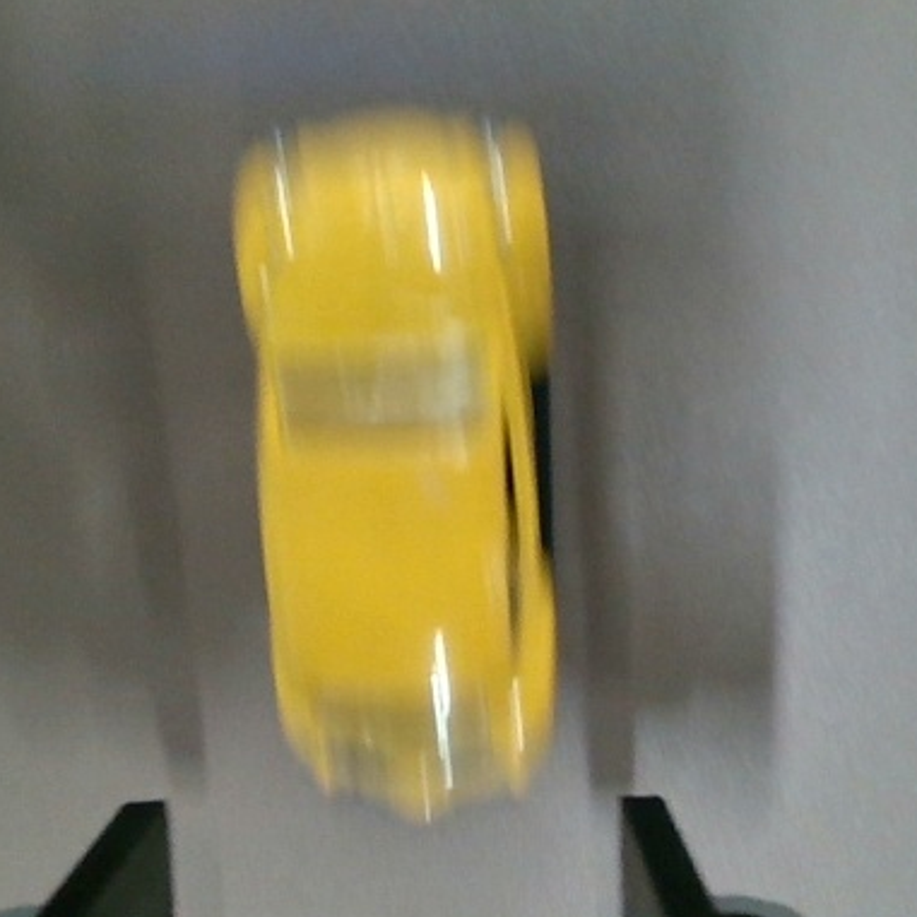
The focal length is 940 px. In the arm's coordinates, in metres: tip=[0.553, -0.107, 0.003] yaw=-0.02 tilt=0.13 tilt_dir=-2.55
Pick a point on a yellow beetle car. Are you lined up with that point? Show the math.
Yellow beetle car: at (391, 229)
Going straight down, the gripper lands at: (401, 810)
Offset right in the image ≈ 0.006 m
Offset up in the image ≈ 0.099 m
Image right, in the arm's axes = (cos(yaw), sin(yaw)) = (cos(-0.02), sin(-0.02)) = (1.000, -0.020)
Image up, in the arm's axes = (-sin(yaw), cos(yaw)) = (0.020, 1.000)
Move = offset right × image right + offset up × image up = 0.006 × (1.000, -0.020) + 0.099 × (0.020, 1.000) = (0.008, 0.099) m
Goal = tip + move = (0.553, -0.107) + (0.008, 0.099) = (0.561, -0.008) m
Length of the move = √(0.008² + 0.099²) = 0.099 m
Lined up (within 0.02 m)? 0.099 ≥ 0.02, so no
